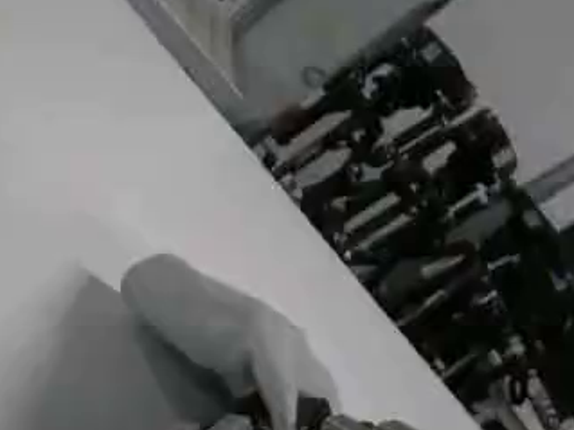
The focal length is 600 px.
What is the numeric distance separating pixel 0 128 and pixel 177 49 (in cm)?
66.1

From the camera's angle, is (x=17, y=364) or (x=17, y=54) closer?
(x=17, y=364)

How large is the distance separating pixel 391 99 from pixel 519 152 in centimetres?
87.9

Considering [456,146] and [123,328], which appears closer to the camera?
[123,328]

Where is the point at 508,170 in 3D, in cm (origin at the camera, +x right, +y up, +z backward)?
(49.6, 9.8, -138.7)

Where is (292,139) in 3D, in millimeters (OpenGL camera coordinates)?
(9, 159, -1293)

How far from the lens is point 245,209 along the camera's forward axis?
0.506 m

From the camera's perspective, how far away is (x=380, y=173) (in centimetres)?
123.6

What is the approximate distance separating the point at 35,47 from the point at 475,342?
147.6 cm

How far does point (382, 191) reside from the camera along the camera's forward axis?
4.079 feet

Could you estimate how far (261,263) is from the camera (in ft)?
1.540

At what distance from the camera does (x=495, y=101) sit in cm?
177.4

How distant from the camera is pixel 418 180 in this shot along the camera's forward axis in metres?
1.233

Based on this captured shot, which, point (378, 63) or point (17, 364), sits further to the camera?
point (378, 63)

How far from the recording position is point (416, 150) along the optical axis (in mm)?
1231

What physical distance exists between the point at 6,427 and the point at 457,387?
153.3 cm

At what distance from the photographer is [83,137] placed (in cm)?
33.4

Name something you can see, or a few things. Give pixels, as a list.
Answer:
- T-shirt (216,328)
